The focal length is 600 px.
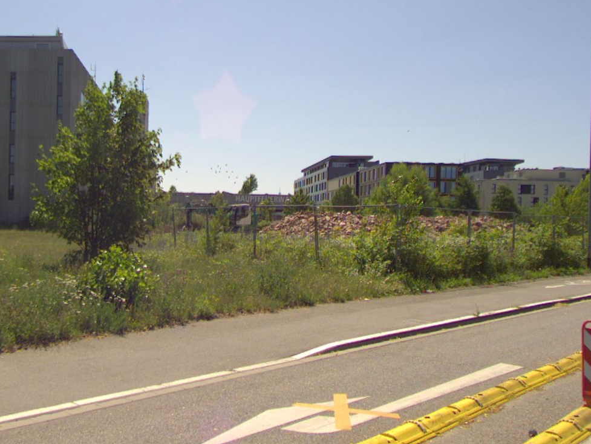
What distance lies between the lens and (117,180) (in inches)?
648

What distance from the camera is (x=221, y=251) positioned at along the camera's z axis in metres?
23.3

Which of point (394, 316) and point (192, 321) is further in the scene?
point (394, 316)

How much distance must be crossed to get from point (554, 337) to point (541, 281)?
9699 mm

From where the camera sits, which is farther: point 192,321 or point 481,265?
point 481,265

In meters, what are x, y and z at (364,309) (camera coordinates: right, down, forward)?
(1.15, 1.47, 10.96)

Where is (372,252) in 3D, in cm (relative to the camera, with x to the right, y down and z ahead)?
(186, 74, 1575)

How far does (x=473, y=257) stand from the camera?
1782cm

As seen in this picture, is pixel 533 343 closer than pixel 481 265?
Yes

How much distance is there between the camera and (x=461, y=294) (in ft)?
46.9

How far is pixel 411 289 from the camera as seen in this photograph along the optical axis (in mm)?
14066

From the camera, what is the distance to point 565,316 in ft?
39.2

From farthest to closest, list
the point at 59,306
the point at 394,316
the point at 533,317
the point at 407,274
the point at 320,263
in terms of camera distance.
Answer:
the point at 320,263
the point at 407,274
the point at 533,317
the point at 394,316
the point at 59,306

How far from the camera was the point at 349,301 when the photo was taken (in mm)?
12014

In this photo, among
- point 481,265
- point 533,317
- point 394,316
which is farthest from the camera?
point 481,265

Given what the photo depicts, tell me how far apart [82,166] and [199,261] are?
5754 mm

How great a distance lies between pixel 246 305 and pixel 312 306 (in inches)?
53.0

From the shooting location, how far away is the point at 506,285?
666 inches

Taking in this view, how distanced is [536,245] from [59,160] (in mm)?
15574

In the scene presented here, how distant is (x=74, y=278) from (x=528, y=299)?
969 cm

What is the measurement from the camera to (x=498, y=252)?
19.7 meters

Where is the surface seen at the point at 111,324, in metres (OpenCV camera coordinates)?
(-2.47, 1.34, 7.80)

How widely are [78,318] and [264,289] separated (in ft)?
13.5
